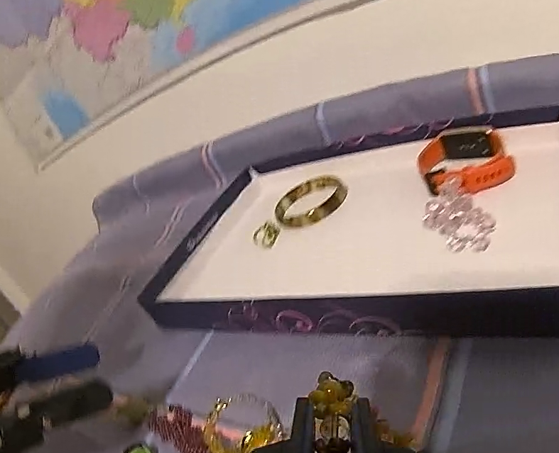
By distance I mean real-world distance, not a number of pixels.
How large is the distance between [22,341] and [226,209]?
330mm

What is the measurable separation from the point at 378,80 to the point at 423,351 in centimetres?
31.3

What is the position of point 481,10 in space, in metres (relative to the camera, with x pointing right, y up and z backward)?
(0.171, 0.204, -0.330)

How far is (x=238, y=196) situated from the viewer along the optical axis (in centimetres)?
42.2

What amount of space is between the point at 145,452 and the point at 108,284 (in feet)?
0.892

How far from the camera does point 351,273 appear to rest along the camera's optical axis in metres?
0.268

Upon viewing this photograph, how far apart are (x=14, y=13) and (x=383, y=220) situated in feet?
2.265

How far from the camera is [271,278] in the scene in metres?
0.309

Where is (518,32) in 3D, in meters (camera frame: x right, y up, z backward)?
(0.205, 0.186, -0.324)

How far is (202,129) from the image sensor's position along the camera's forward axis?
1.871ft

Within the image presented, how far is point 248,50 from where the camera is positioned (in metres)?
0.467

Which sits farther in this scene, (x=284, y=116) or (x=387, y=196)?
(x=284, y=116)

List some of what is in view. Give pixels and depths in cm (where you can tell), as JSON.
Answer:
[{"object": "gold bangle", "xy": [311, 201]}, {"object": "shallow purple box", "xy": [374, 322], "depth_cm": 20.8}, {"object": "clear bead bracelet", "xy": [457, 224]}, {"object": "orange watch", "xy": [467, 157]}, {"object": "dark red bead bracelet", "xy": [186, 437]}]

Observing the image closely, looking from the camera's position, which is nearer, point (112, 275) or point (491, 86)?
point (491, 86)

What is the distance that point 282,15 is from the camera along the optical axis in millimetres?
422

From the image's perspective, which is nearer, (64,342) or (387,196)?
(387,196)

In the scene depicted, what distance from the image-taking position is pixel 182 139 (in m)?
0.596

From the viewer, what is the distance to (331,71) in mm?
441
